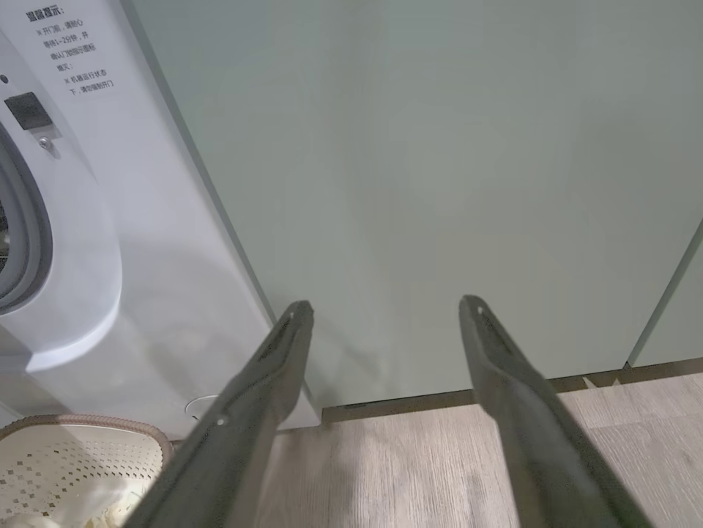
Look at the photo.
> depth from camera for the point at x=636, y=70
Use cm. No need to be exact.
21 cm
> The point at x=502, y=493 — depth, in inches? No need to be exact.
17 in
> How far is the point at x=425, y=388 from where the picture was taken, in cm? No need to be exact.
44 cm
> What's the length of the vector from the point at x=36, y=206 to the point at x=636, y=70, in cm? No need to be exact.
45 cm
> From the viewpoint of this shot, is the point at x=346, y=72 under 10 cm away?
no
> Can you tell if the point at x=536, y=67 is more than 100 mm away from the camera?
yes
